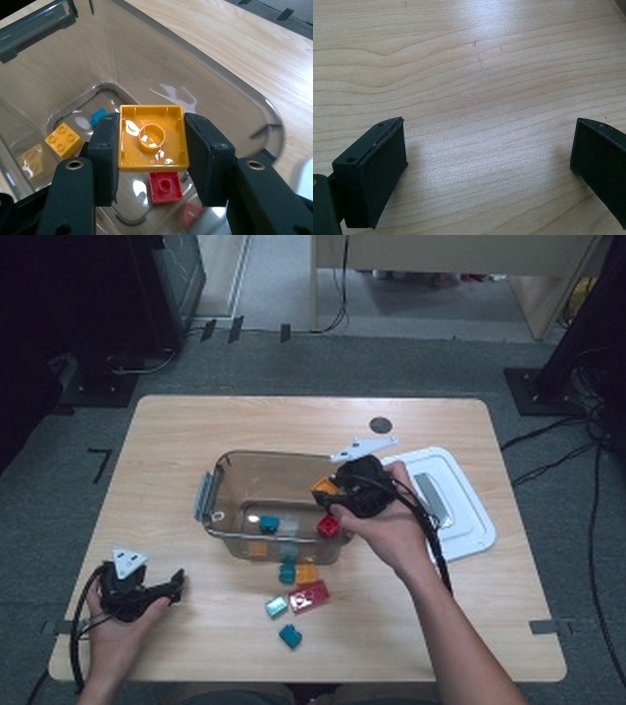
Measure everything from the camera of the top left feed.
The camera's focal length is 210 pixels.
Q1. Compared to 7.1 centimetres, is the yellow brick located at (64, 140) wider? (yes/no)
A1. no

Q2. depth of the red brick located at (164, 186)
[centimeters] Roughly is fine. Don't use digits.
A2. twenty-three centimetres

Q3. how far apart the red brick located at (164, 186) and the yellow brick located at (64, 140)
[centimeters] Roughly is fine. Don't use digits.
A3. thirteen centimetres

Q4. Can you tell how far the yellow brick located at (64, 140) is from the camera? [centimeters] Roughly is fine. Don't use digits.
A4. twenty-five centimetres

